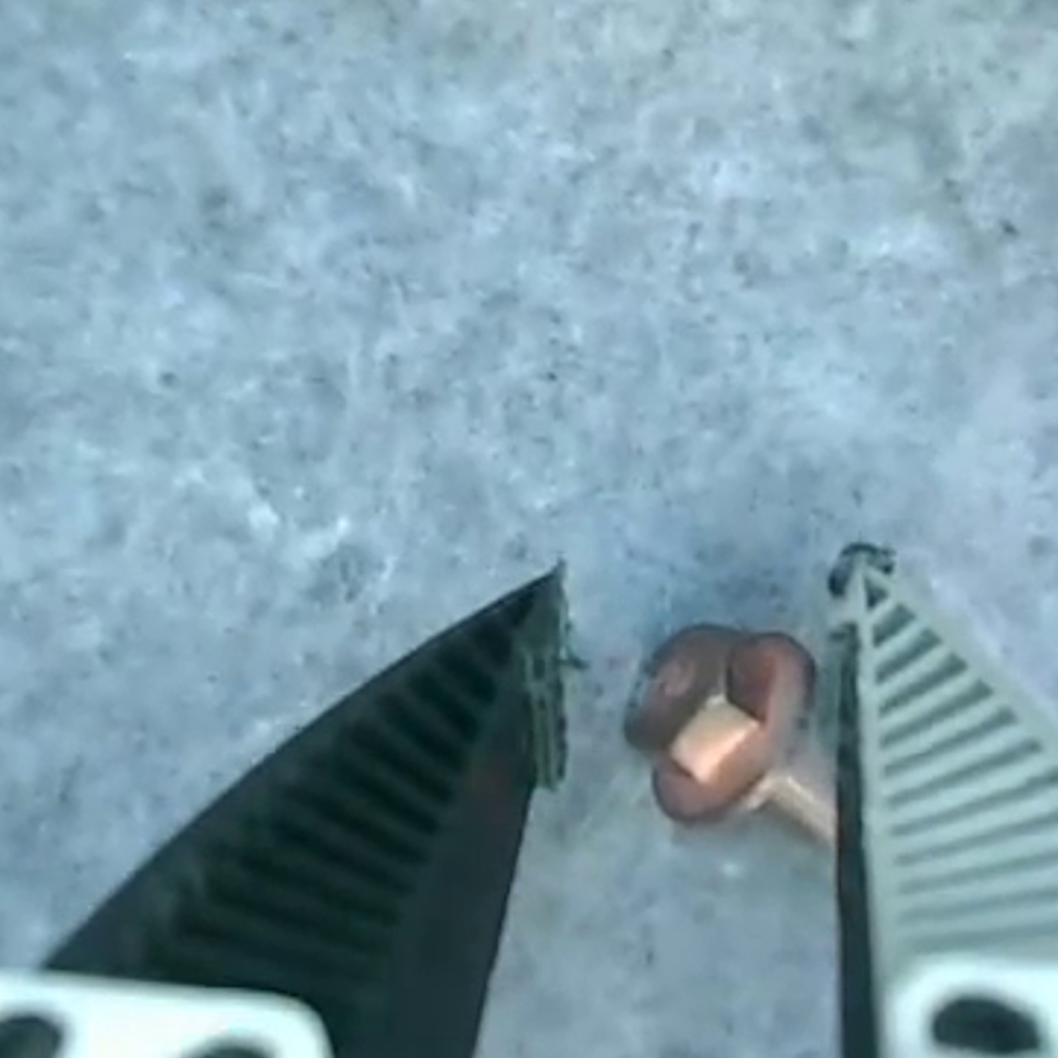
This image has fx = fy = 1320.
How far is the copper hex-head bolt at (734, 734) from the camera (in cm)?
12.4
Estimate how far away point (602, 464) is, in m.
0.127
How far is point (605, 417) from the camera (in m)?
0.126
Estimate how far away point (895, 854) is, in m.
0.088
